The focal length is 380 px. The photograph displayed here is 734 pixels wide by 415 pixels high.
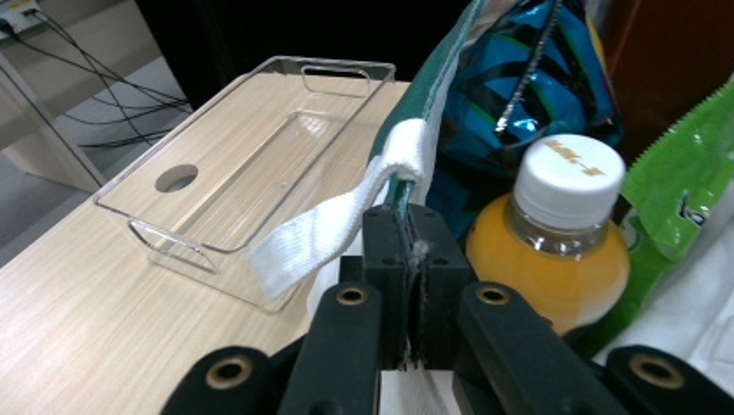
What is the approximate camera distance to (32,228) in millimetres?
1423

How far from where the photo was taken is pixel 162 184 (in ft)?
1.409

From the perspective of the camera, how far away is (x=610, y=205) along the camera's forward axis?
119mm

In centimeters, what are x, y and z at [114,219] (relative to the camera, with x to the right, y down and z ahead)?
(-26.4, 1.3, 39.6)

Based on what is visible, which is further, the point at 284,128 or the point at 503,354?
the point at 284,128

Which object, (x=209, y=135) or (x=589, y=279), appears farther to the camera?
(x=209, y=135)

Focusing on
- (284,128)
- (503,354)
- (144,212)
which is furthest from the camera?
(284,128)

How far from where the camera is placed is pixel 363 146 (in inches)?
16.78

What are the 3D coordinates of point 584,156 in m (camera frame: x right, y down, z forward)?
(0.069, -0.016, 0.120)

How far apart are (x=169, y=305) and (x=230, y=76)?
49.57 inches

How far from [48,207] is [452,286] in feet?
6.308

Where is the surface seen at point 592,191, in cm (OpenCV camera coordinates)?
(6.7, -0.5, 11.2)

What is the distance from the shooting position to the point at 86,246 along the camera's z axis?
37.3 centimetres

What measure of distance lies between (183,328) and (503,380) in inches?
11.62

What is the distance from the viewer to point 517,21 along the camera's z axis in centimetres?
15.5

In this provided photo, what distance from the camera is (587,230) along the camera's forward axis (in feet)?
0.409

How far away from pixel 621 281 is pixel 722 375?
13.3cm

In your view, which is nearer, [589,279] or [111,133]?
[589,279]

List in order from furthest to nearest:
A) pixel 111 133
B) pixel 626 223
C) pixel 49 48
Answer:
1. pixel 111 133
2. pixel 49 48
3. pixel 626 223

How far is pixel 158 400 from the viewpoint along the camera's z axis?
25.4 cm

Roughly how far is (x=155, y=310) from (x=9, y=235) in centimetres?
160.1

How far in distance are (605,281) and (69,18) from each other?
5.588 feet

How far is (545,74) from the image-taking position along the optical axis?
150 mm
